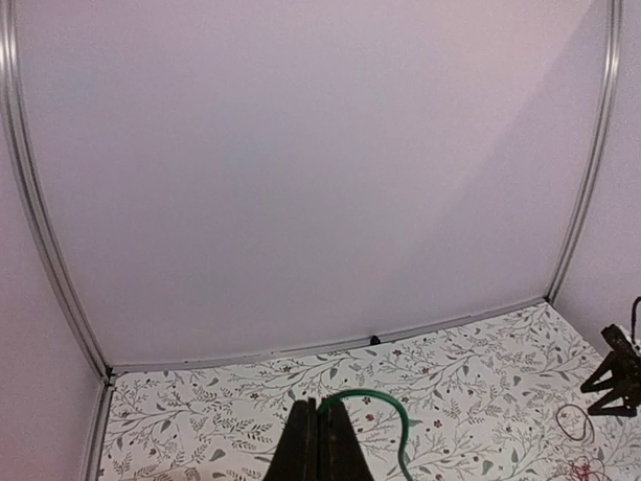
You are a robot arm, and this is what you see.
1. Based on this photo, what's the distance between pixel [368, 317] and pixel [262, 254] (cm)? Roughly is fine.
29 cm
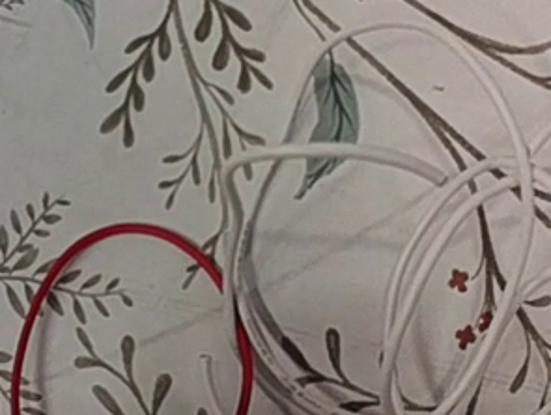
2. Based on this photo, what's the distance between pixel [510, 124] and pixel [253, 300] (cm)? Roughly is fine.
6 cm
